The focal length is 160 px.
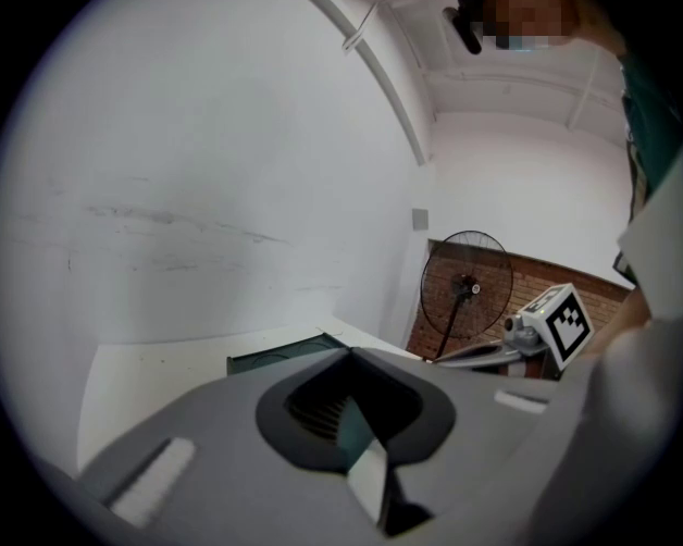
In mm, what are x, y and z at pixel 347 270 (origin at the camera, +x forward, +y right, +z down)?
(773, 28, -13)

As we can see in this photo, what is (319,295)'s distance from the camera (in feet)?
2.149

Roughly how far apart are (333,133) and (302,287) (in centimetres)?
58.5

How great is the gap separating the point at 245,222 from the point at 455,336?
1.501 metres

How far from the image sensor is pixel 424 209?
1.290m

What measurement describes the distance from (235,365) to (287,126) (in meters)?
0.590

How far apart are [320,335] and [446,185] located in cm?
172.8

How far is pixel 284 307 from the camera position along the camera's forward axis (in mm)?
530

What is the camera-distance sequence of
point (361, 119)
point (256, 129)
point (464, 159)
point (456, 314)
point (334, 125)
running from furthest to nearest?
1. point (464, 159)
2. point (456, 314)
3. point (361, 119)
4. point (334, 125)
5. point (256, 129)

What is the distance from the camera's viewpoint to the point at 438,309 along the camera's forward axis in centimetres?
141.0

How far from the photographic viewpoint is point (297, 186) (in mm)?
456

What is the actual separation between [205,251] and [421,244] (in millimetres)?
1554

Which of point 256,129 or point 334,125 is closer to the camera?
point 256,129

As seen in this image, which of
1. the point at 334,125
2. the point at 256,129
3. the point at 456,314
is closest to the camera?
the point at 256,129

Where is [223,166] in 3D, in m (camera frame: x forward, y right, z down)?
(0.287, -0.269, -0.241)

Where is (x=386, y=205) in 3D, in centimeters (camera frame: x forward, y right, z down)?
(94.5, 27.7, -41.9)

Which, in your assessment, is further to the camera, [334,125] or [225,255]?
[334,125]

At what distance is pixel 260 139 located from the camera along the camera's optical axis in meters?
0.327

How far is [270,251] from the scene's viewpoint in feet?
1.464

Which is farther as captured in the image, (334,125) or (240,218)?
(334,125)

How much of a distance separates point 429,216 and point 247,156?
1525 mm

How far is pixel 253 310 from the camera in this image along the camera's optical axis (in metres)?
0.442

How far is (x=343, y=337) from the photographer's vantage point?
22.26 inches
